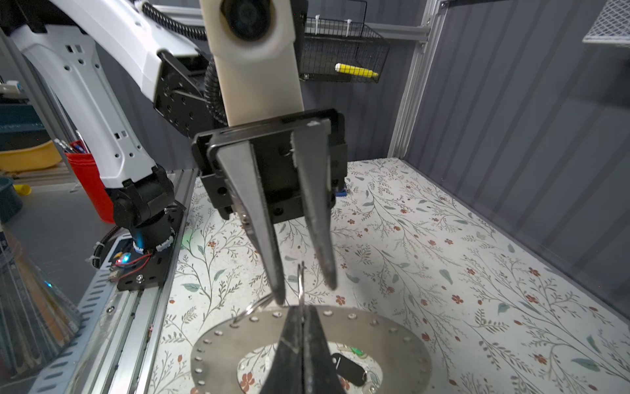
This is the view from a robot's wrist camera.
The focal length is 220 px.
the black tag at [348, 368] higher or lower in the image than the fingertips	lower
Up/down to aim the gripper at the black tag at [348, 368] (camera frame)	down
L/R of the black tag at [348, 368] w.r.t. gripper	right
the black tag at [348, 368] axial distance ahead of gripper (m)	0.098
